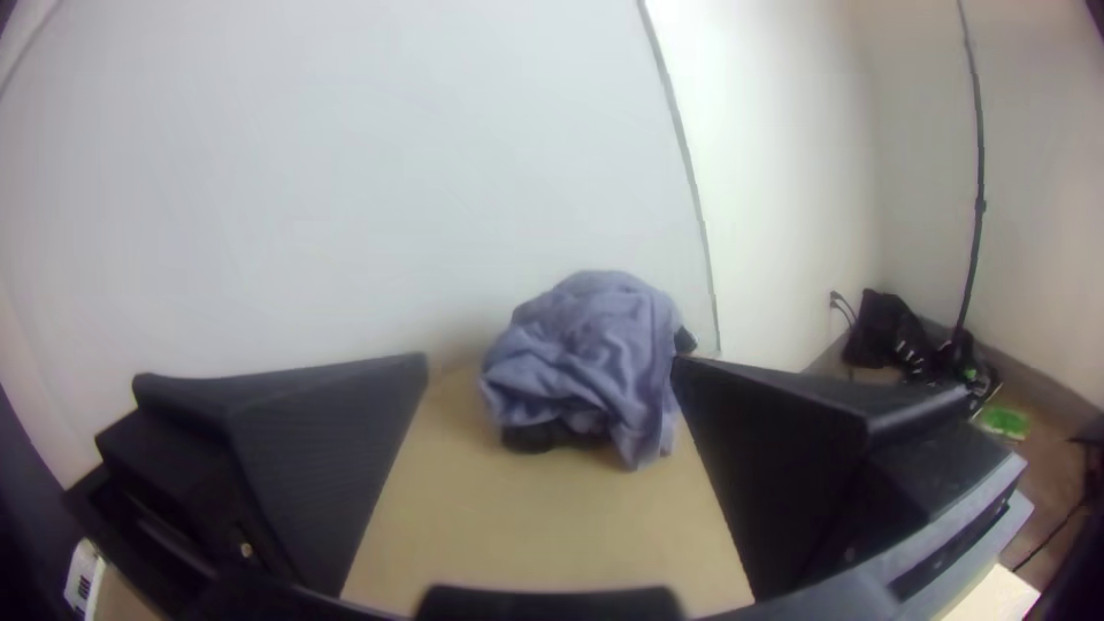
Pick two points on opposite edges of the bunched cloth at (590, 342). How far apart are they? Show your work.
Physical size ≈ 19.4 cm
Opposite edges: (574, 447), (601, 272)
Apparent size = √((601 - 574)² + (447 - 272)²) = 177 px
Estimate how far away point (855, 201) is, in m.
1.043
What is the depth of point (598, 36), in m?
0.646
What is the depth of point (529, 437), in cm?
36.8
